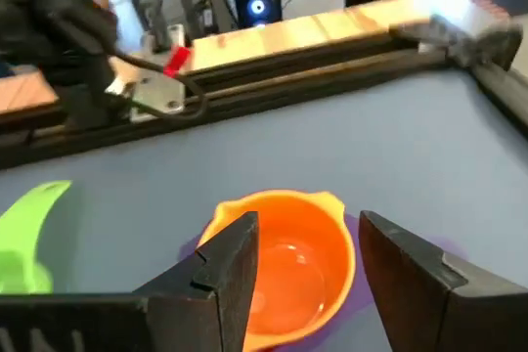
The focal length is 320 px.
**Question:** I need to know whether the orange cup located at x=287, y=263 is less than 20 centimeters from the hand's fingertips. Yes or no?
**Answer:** Yes.

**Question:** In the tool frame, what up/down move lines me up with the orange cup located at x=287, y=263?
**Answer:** Down 6.2 centimeters.

